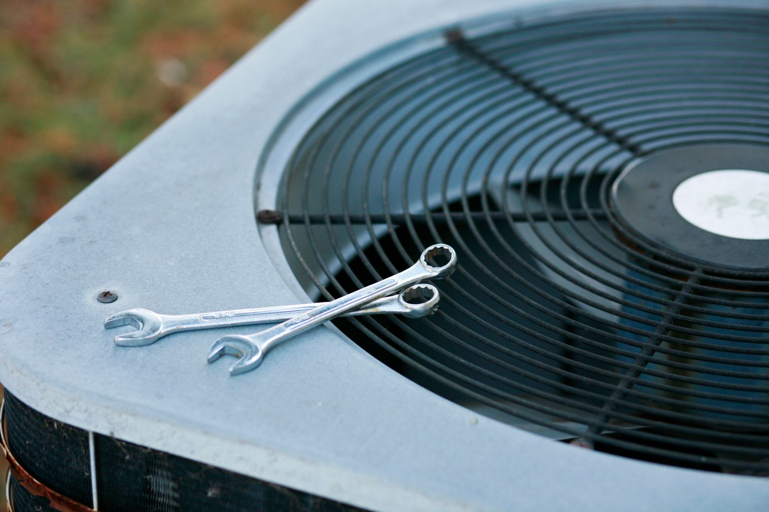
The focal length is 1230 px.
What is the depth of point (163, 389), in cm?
57.5
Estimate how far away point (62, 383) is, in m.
0.574
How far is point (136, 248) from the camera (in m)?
0.668
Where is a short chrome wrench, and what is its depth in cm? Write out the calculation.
Pixel: (260, 316)
Edges: (106, 328), (438, 300)
Apparent size = sqrt((438 - 106)^2 + (328 - 300)^2) = 333 px
Actual size: about 16.5 cm
Distance = focal length * actual size / apparent size = 1230 * 16.5 / 333 = 60.9 cm
